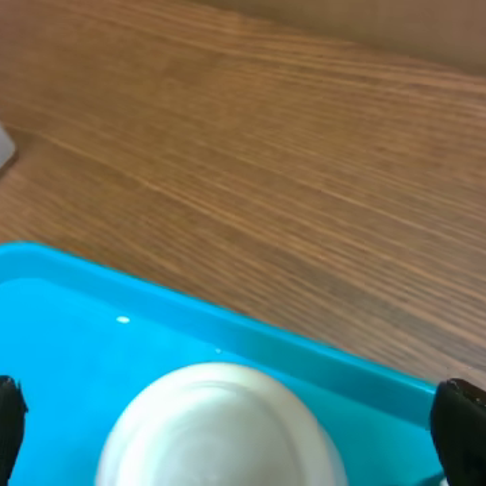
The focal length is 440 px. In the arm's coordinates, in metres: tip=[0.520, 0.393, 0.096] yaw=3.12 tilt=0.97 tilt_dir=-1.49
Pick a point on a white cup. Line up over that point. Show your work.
White cup: at (209, 421)
Spot straight below the gripper: (232, 409)
Offset right in the image ≈ -0.005 m
Offset up in the image ≈ -0.003 m
Image right, in the arm's axes = (cos(yaw), sin(yaw)) = (cos(3.12), sin(3.12)) = (-1.000, 0.022)
Image up, in the arm's axes = (-sin(yaw), cos(yaw)) = (-0.022, -1.000)
Move = offset right × image right + offset up × image up = -0.005 × (-1.000, 0.022) + (-0.003) × (-0.022, -1.000) = (0.005, 0.003) m
New position = tip + move = (0.520, 0.393) + (0.005, 0.003) = (0.525, 0.396) m
Distance to move = √(0.005² + 0.003²) = 0.006 m
Lined up to begin with (within 0.02 m)? 0.006 < 0.02, so yes
